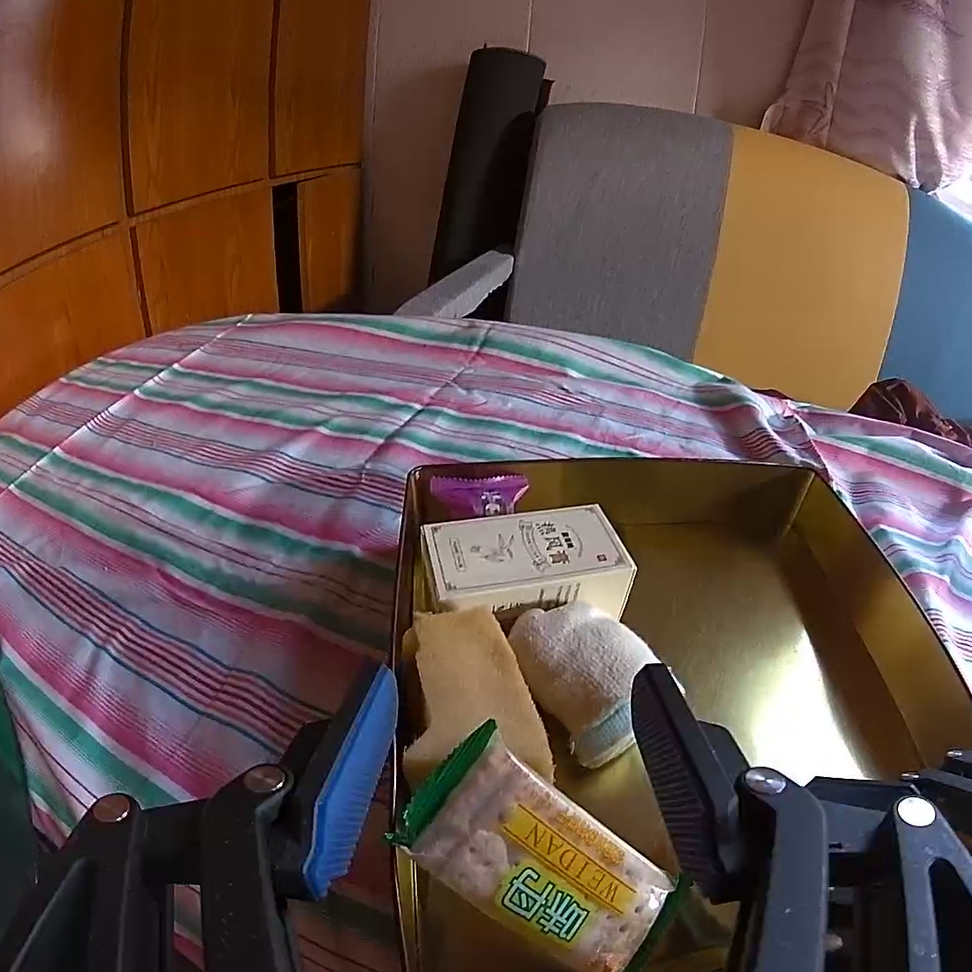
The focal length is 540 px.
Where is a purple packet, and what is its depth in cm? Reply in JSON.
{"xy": [482, 494], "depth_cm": 31.9}
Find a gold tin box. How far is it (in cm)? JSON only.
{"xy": [861, 558], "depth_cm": 30.0}
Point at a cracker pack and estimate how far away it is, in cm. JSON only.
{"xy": [552, 867], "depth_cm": 15.9}
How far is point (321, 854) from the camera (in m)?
0.063
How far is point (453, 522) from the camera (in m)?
0.284
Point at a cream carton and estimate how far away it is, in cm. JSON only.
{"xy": [526, 563], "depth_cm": 26.6}
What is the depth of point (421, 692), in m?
0.206
